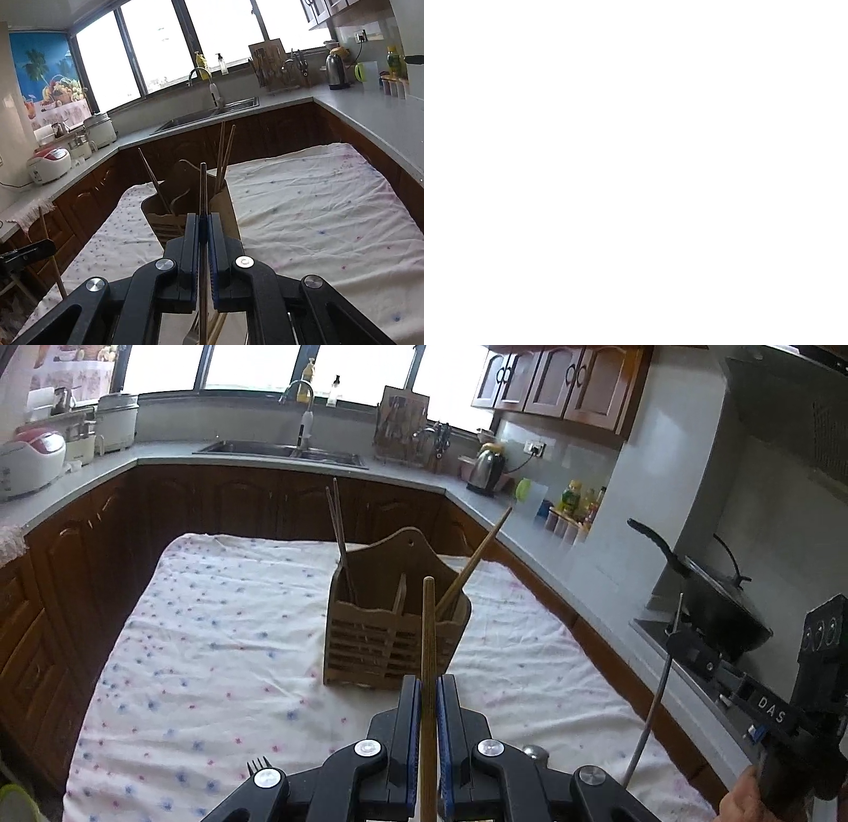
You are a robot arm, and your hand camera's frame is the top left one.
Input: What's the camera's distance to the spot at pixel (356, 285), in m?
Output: That's 0.244 m.
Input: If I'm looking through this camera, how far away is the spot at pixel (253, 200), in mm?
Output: Approximately 543 mm.
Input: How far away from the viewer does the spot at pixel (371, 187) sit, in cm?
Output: About 41.4 cm.
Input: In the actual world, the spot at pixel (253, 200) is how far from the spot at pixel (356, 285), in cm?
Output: Around 33.1 cm.
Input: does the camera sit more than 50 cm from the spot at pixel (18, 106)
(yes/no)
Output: yes
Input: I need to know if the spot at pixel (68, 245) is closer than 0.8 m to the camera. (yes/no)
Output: no
